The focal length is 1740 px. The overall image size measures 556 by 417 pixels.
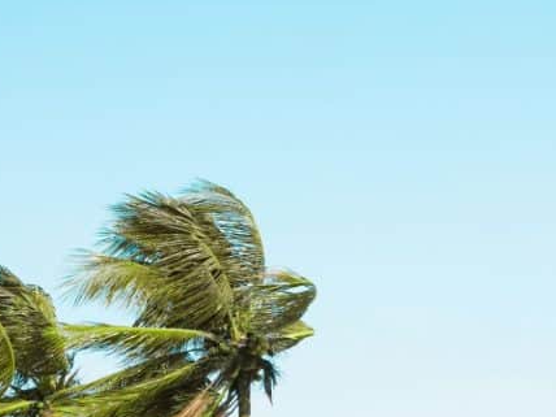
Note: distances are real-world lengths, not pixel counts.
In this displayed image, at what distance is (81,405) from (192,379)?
2.67m

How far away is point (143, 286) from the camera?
38.9 meters

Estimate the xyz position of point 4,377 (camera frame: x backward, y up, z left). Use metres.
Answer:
(-37.64, -3.63, 5.88)

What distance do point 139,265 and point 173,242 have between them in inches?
46.3

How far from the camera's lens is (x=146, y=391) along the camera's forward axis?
38.2m

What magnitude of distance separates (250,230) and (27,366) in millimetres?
5977

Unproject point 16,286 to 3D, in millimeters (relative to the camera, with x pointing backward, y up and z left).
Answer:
(-38395, -1710, 5744)

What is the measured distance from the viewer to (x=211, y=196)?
128 feet

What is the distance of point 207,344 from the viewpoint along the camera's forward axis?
38513 mm

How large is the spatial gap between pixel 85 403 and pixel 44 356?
4.67 feet

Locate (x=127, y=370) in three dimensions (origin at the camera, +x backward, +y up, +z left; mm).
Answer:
(-38899, -3612, 3338)

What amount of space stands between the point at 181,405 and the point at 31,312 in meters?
3.88

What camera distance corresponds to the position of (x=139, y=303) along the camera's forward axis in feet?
128

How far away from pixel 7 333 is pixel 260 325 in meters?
5.50

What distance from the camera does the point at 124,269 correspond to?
39314mm

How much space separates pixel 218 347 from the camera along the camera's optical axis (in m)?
38.2

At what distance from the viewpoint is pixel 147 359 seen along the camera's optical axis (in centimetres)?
3864

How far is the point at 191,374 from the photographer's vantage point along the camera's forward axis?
38.5 m
